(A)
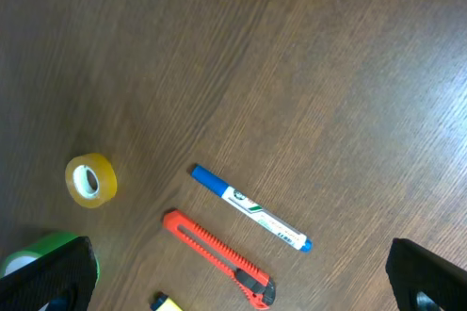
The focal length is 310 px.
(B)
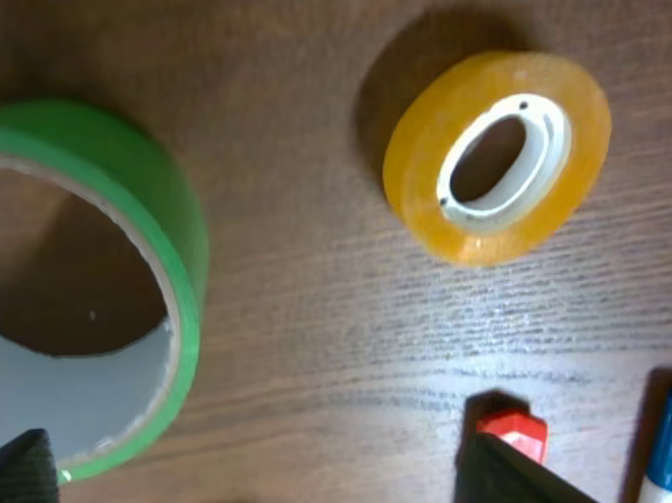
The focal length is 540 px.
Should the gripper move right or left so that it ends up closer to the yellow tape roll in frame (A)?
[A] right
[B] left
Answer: B
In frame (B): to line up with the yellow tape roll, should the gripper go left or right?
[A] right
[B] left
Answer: A
